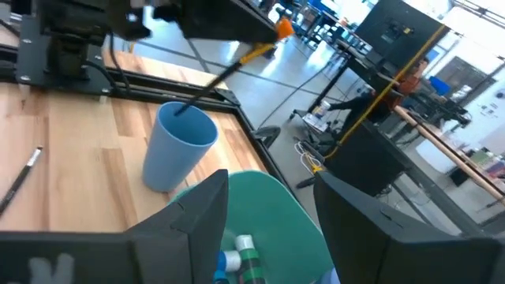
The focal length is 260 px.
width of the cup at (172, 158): 0.071 m
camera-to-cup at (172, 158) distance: 0.332 m
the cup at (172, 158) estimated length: 0.131 m
